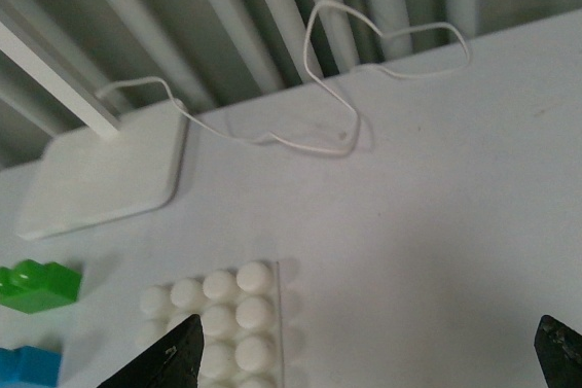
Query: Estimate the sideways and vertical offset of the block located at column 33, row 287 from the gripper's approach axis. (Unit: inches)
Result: It's 11.1 inches left and 6.4 inches down in the gripper's frame.
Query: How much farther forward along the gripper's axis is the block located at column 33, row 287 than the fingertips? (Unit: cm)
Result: The block located at column 33, row 287 is 22.6 centimetres ahead.
